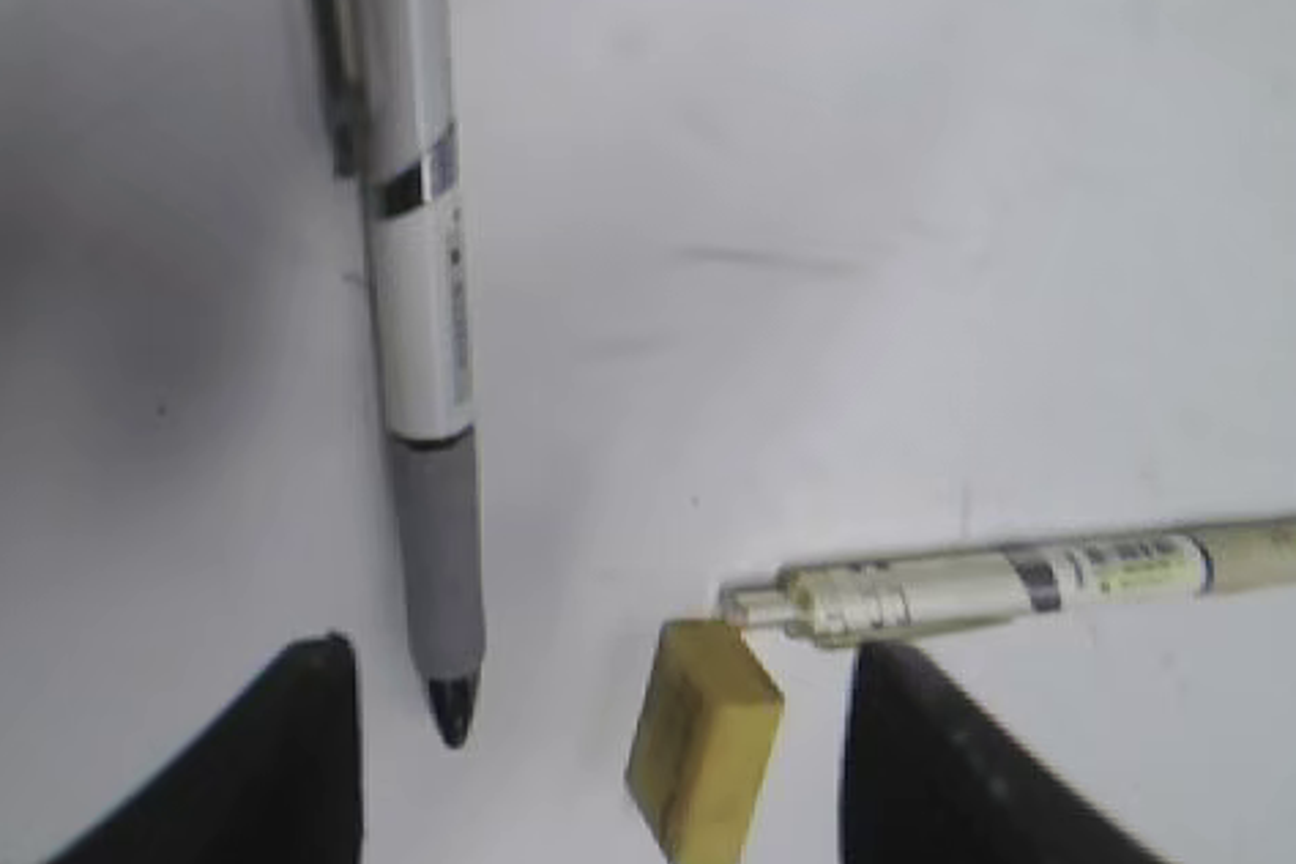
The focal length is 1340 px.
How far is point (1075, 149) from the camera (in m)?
0.207
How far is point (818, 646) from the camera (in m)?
0.225
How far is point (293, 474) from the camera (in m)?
0.181
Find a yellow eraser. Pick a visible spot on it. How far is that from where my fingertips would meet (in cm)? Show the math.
Where the fingertips would meet: pixel (597, 732), depth ≈ 12.0 cm
Yellow eraser: pixel (714, 704), depth ≈ 20.4 cm
Ahead = object depth - fingertip depth = 20.4 - 12.0 = 8.4 cm
Right of the fingertips ≈ 1.9 cm
Down from the fingertips ≈ 1.8 cm
Straight-line distance = √(ahead² + right² + down²) = √(8.4² + 1.9² + 1.8²) = 8.8 cm
